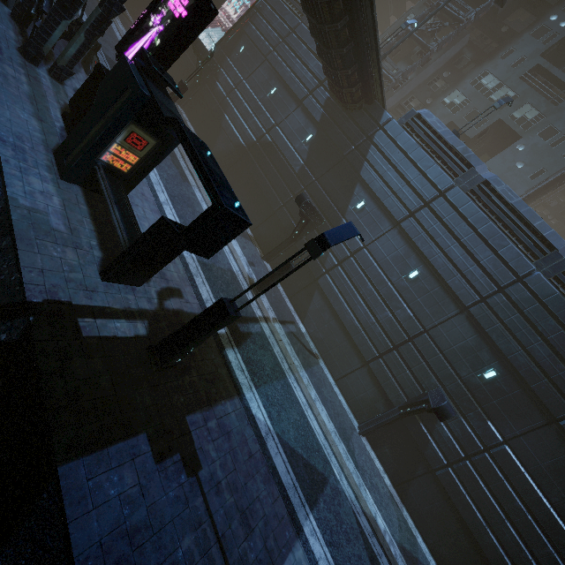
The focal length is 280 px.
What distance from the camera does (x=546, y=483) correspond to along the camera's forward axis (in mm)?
12758

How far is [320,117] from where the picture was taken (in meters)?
20.0

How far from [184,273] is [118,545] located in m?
7.46

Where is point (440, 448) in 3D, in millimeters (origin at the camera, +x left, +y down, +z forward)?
(-8068, 8427, 14383)

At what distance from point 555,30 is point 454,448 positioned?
39428 mm

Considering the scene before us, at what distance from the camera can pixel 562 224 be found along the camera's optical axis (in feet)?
146

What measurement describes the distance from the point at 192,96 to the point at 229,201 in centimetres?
2544

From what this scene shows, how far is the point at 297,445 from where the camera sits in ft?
32.4

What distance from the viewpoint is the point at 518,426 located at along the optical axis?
13.4 meters

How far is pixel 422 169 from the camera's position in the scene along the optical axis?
1672 cm

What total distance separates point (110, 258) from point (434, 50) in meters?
38.1

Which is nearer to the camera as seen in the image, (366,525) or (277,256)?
(366,525)

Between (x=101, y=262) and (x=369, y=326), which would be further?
(x=369, y=326)

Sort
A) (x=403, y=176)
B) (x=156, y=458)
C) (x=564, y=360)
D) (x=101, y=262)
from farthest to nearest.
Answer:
(x=403, y=176)
(x=564, y=360)
(x=101, y=262)
(x=156, y=458)

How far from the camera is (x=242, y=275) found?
1483cm

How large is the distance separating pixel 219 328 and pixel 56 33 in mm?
11877

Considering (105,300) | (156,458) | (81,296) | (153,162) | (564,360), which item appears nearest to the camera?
(156,458)

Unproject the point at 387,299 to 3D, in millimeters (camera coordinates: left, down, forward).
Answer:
(-6138, 1002, 16438)

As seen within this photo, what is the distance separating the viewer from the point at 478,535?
523 inches

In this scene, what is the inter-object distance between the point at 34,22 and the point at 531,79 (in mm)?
40014

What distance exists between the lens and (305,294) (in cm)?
1878

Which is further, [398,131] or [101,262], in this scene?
[398,131]

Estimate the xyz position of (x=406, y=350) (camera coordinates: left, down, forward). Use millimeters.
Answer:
(-6874, 3743, 15656)
